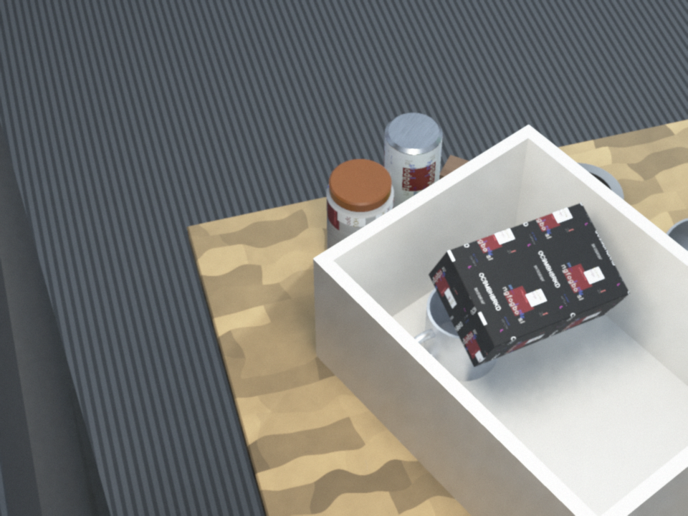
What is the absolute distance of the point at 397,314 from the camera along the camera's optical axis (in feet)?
5.039

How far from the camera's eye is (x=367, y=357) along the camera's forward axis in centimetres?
138.9

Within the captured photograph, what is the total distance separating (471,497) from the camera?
1357mm

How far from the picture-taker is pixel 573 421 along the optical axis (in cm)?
144.7

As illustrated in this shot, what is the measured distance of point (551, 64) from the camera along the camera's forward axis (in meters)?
2.807

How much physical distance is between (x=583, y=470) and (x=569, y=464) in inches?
0.63

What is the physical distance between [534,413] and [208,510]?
855mm

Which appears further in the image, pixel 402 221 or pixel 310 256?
pixel 310 256

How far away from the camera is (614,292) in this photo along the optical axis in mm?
1368

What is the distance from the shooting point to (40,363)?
1204 mm

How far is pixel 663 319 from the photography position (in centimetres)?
144.8

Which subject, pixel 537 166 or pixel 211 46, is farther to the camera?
pixel 211 46

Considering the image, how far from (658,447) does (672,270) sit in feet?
0.621

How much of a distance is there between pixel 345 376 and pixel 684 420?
0.364 m

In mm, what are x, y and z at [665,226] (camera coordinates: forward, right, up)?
(1621, 383, 37)

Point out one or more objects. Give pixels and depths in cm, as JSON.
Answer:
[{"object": "box", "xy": [527, 283], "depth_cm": 134.8}]

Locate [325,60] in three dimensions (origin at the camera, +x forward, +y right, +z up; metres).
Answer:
(2.816, -0.039, 0.408)

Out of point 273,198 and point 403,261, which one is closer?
point 403,261
